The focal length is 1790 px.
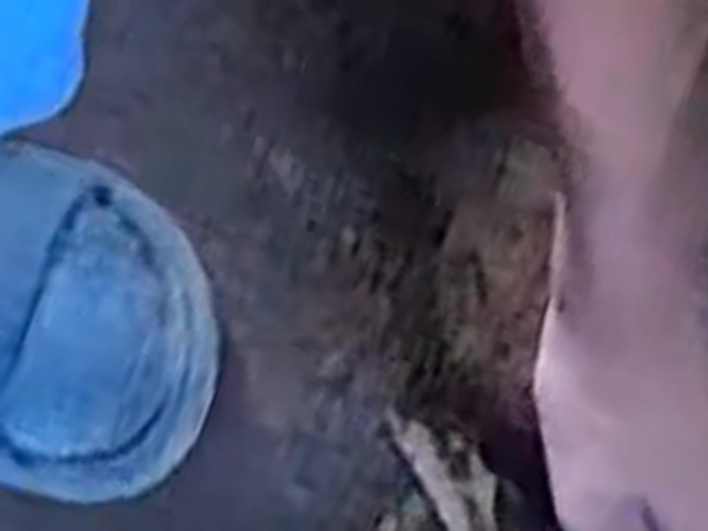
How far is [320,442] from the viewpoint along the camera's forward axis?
60.1cm

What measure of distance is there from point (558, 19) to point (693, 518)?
14.7cm

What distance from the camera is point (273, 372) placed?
0.61 metres

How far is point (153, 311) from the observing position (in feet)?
1.90

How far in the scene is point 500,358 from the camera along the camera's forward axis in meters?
0.57

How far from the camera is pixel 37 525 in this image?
635mm

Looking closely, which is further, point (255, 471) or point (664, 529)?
point (255, 471)

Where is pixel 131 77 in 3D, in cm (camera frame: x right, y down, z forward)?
(-7.6, -6.4, 63.6)

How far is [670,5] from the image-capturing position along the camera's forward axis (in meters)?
0.40

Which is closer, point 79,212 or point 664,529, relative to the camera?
point 664,529

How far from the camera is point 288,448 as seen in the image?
60.4 cm

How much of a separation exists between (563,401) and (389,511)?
14.1 centimetres

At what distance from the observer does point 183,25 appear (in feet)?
2.05

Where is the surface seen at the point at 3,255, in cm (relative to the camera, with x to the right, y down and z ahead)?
(-10.9, -0.3, 58.3)

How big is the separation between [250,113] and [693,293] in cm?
23.0

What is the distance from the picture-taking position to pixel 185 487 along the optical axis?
0.62m

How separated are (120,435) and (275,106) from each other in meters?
0.13

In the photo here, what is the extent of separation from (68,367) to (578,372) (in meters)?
0.18

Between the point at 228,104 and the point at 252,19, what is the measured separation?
33mm

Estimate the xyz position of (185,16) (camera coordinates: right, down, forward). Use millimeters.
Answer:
(-56, -83, 622)
